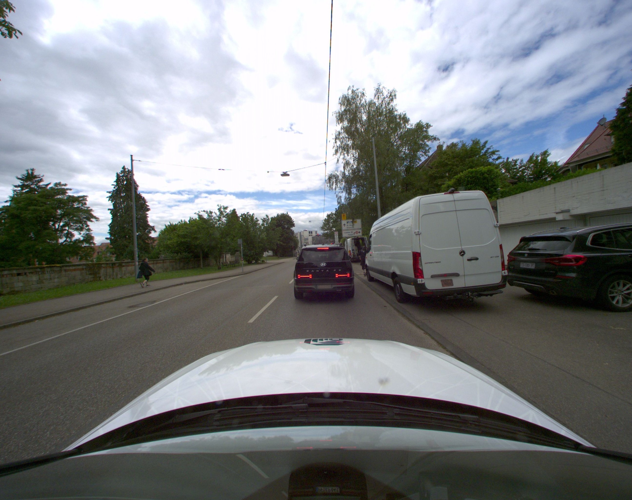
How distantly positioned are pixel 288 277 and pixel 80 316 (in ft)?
28.0

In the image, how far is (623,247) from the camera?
4.46m

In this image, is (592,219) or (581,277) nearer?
(581,277)

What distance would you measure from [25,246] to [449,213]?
52.2 m

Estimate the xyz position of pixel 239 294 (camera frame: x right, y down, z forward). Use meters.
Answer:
(-3.05, 1.70, 8.90)

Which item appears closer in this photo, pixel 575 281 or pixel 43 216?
pixel 575 281

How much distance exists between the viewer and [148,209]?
48953mm

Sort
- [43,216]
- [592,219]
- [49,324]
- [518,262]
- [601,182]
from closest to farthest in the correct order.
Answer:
[518,262], [49,324], [601,182], [592,219], [43,216]

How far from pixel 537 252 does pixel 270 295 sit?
7322mm

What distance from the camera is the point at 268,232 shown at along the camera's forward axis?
36734 millimetres

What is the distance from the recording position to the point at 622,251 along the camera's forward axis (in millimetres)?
4542

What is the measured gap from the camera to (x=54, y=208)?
39.9 m

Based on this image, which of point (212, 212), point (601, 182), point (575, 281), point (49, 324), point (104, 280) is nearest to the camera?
point (575, 281)

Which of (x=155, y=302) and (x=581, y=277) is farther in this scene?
(x=155, y=302)

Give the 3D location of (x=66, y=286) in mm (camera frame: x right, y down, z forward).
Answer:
(-14745, 2191, 13750)

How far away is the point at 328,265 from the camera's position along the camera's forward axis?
6.87 m

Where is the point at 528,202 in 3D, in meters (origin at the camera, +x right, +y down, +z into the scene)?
(9.25, -2.01, 10.50)

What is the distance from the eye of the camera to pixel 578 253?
184 inches

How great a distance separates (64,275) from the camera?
13.9 meters

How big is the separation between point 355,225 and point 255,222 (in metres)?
17.2

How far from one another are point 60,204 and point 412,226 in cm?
5733

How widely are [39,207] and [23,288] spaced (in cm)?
3578

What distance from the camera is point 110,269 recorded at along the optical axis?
17.2m
